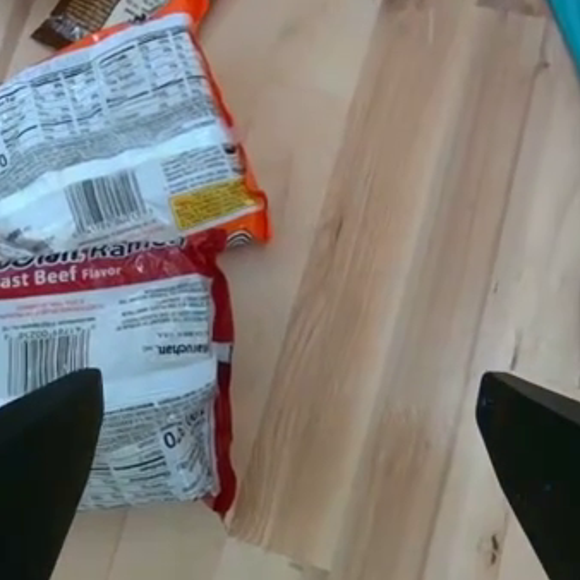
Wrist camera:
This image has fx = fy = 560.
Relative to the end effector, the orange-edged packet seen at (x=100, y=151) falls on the left.
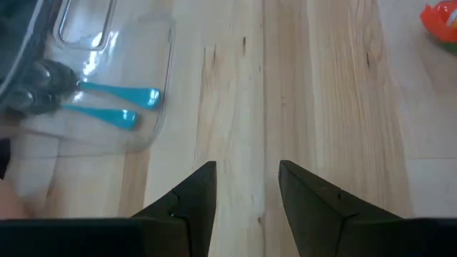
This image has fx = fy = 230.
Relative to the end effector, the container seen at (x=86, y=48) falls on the left.
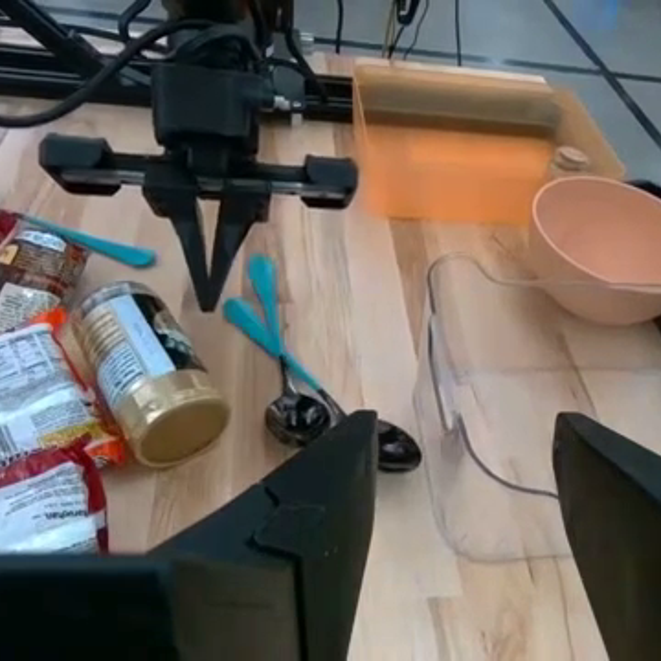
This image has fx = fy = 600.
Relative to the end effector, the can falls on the left.
